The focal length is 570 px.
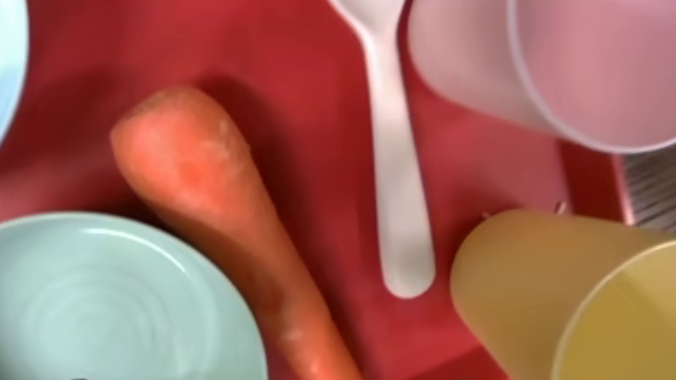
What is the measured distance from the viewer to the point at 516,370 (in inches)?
7.16

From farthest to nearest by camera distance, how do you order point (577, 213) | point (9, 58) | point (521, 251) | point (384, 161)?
1. point (577, 213)
2. point (384, 161)
3. point (521, 251)
4. point (9, 58)

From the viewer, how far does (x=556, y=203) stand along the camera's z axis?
0.814ft

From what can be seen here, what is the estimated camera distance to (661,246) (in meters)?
0.157

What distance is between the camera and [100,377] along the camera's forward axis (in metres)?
0.207

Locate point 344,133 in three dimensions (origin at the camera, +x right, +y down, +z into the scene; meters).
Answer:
(0.002, -0.021, 0.217)

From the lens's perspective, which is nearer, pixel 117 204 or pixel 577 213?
pixel 117 204

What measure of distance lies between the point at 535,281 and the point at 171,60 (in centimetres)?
14.0

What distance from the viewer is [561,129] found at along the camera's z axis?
14.9 centimetres

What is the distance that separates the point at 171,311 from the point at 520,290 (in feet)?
0.402

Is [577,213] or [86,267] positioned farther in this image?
[577,213]

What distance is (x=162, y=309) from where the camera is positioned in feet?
0.680

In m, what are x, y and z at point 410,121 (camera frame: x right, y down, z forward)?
(0.026, -0.026, 0.218)

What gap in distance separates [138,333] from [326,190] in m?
0.091

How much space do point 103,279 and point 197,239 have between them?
4.8 cm

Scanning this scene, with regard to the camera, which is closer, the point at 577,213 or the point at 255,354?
the point at 255,354

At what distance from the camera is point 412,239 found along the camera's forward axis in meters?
0.224

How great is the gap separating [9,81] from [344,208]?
0.125 m

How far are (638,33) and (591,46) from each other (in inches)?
0.60

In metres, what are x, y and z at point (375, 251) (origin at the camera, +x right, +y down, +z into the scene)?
(0.014, 0.025, 0.230)

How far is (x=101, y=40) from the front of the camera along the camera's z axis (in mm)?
188

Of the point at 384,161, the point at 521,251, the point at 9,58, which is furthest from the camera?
the point at 384,161

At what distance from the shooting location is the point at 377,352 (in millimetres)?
239
